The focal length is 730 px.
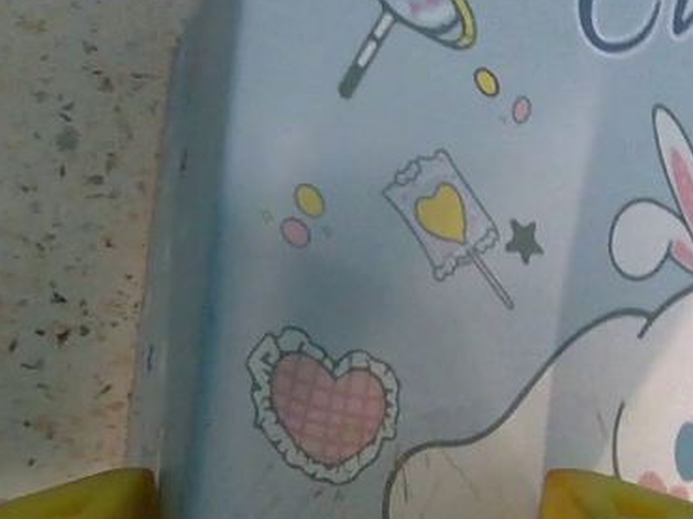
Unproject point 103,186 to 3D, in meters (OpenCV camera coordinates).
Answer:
(-0.050, -0.015, 0.149)

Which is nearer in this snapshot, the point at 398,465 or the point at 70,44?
the point at 398,465

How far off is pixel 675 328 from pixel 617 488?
1.23 inches

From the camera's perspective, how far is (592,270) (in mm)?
100

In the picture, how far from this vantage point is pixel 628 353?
0.101 metres

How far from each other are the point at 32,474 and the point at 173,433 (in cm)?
6.7

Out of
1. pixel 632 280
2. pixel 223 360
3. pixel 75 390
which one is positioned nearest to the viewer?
pixel 223 360

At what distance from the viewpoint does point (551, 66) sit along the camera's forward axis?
0.100 metres

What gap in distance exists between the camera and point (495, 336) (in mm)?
93

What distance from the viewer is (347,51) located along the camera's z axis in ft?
0.295

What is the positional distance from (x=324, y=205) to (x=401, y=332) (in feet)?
0.059

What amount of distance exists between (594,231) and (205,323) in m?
0.054

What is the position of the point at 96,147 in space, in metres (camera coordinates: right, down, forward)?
(-0.052, -0.023, 0.149)

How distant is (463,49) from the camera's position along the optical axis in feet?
0.314

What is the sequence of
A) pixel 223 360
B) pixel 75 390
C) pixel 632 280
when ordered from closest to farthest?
pixel 223 360 < pixel 632 280 < pixel 75 390

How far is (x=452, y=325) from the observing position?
0.298 feet

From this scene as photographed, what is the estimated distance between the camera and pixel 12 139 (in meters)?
0.143

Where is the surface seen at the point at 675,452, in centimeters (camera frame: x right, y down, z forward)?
(4.6, 2.7, 10.3)

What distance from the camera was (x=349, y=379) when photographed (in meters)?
0.086

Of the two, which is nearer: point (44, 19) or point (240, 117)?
point (240, 117)

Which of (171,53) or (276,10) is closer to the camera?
(276,10)

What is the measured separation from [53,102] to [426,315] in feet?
0.320
